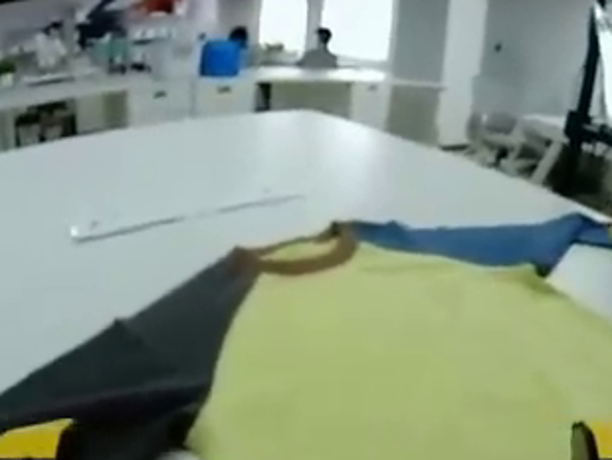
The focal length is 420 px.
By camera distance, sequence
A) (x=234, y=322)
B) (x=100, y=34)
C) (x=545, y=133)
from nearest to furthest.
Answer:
1. (x=234, y=322)
2. (x=545, y=133)
3. (x=100, y=34)

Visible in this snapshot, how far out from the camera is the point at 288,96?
11.684ft

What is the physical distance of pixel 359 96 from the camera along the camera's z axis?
302.5 cm

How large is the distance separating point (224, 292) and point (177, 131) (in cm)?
68.6

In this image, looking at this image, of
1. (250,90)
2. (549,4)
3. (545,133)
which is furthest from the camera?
(549,4)

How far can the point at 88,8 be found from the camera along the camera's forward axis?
4965 millimetres

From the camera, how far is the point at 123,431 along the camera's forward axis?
19.6 centimetres

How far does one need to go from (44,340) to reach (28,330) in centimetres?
2.3

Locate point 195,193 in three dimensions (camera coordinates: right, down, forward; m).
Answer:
(-0.150, -0.050, 0.557)

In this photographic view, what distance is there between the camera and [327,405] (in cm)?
23.4

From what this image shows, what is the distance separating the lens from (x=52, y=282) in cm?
33.8

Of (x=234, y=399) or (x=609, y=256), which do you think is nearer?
(x=234, y=399)

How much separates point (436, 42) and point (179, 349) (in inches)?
171.99

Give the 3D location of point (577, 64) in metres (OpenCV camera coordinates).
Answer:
(2.967, -1.882, 3.693)

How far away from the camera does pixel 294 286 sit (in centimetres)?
35.5

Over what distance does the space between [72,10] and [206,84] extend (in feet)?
14.716

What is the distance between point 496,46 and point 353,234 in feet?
16.741

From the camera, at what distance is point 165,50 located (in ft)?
7.365

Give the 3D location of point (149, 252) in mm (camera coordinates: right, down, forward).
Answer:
(-156, 21, 400)

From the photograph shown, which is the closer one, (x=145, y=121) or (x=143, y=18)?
(x=145, y=121)

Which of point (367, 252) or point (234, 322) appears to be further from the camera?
point (367, 252)

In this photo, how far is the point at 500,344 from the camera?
0.290 meters

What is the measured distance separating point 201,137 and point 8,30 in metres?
6.058
